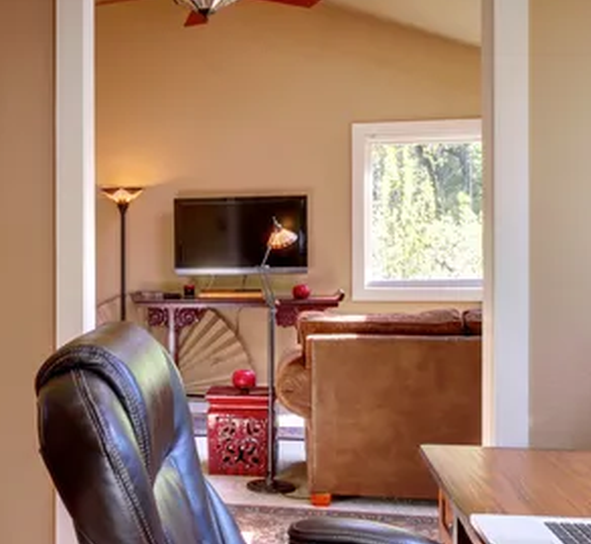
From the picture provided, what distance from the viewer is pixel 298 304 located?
543cm

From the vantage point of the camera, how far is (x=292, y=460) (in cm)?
438

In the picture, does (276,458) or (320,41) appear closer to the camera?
(276,458)

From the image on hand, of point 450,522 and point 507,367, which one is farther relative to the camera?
point 507,367

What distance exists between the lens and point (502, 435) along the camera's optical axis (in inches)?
80.6

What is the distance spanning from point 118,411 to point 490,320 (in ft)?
4.72

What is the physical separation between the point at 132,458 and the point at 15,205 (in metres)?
1.92

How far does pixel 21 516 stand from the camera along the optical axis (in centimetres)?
257

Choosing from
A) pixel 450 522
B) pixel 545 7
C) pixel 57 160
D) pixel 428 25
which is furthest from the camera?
pixel 428 25

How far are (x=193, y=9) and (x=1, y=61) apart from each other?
5.91 ft

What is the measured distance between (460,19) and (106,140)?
3.18m

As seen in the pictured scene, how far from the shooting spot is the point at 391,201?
5.68m

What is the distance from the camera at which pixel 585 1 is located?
1.98 m

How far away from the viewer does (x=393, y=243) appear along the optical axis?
5.66 metres

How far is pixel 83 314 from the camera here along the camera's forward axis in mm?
2523

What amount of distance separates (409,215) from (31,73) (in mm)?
3555

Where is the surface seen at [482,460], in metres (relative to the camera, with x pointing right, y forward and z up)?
(0.42, 1.55, -0.42)

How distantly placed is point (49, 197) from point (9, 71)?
45 centimetres

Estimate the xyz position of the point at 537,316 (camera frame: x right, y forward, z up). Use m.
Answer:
(0.72, 2.03, -0.13)

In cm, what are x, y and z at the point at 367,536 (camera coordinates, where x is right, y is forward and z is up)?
(13, 124, -47)

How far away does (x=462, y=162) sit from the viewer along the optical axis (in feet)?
18.1

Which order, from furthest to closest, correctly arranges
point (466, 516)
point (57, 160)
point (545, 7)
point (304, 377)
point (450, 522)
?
point (304, 377) → point (57, 160) → point (545, 7) → point (450, 522) → point (466, 516)

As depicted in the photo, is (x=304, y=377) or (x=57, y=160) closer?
(x=57, y=160)
